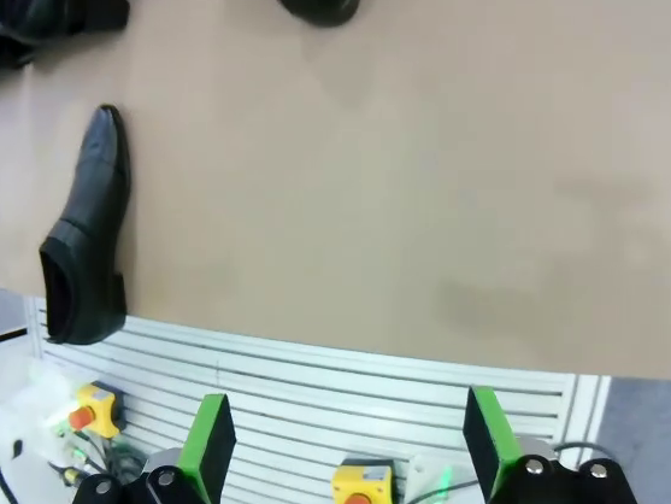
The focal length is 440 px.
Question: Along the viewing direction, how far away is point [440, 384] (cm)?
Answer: 51.1

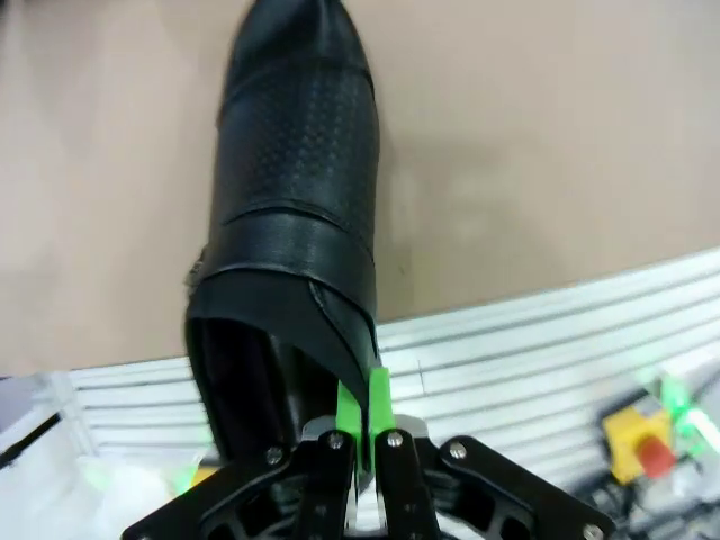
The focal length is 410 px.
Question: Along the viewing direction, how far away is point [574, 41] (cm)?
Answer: 20.7

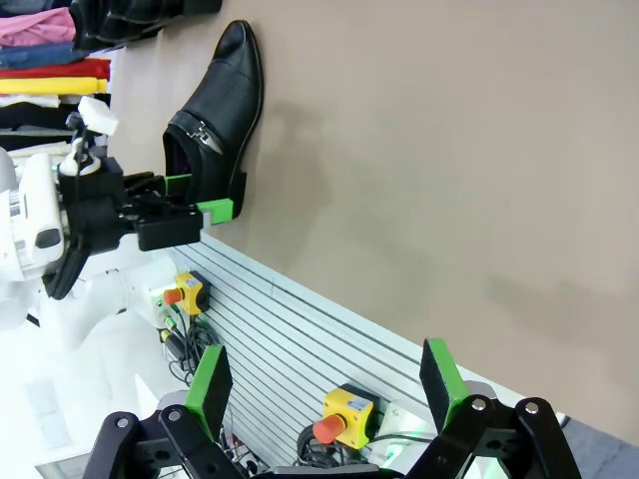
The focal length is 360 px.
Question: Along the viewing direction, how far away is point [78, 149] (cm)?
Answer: 24.9

